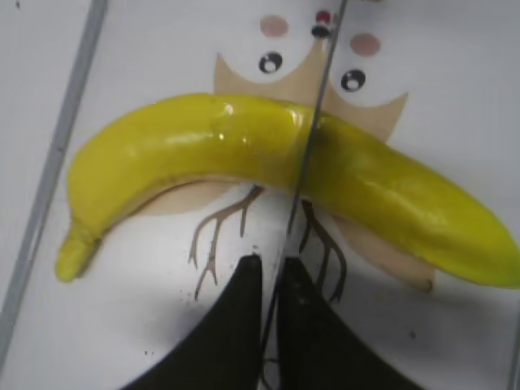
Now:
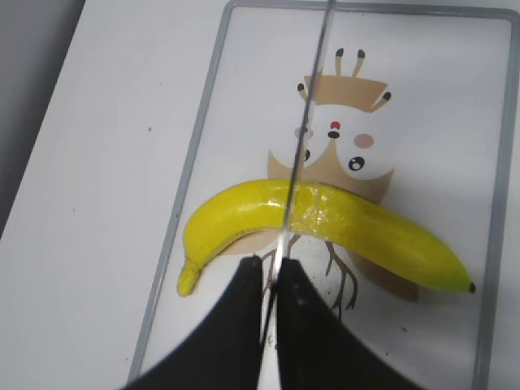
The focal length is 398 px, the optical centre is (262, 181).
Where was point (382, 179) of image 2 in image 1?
[390, 107]
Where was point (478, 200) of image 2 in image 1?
out of view
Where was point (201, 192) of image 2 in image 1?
[103, 114]
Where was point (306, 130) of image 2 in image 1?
[278, 21]
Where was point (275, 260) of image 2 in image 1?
[221, 227]
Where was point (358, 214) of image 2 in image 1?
[367, 158]
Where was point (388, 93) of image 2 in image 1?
out of view
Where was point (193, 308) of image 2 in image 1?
[85, 299]
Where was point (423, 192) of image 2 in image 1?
[452, 131]
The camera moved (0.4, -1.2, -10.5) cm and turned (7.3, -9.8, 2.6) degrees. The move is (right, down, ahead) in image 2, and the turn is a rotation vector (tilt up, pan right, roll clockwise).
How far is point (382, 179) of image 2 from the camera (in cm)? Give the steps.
Same point in image 1: (390, 107)
Lens distortion: small
Corrected for the turn = (390, 107) rotated by (-7.3, 9.8, -2.6) degrees = (465, 148)
Disparity in x = 465 − 382 = 83 px
Pixels from centre = 465 − 262 = 203 px
Depth = (focal length × move right − pixels from centre × move ahead) / disparity = (398 × 0.4 − 203 × (-10.5)) / 83 = (159.2 − (-2131.5)) / 83 = 2290.7 / 83 = 27.6 cm
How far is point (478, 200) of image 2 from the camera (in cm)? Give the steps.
Same point in image 1: out of view, so can't triangulate
Depth by eye ≈ 25.8 cm
